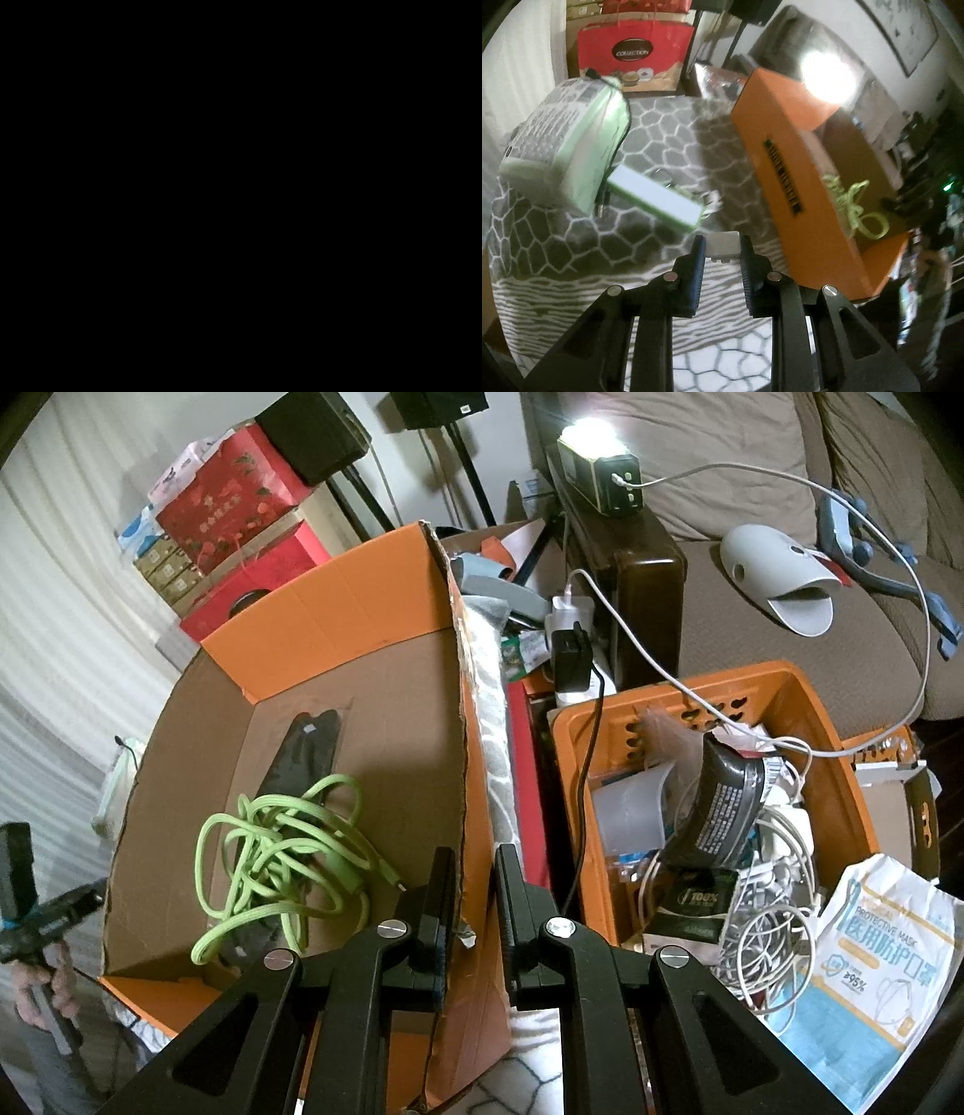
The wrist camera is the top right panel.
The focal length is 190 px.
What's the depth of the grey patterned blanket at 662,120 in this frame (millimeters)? 233
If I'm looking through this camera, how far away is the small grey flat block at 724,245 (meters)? 0.115
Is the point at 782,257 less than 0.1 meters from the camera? No
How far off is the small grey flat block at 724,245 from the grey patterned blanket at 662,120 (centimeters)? 19.7
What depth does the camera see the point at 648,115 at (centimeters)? 22.9
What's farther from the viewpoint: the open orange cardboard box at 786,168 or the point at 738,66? point at 738,66
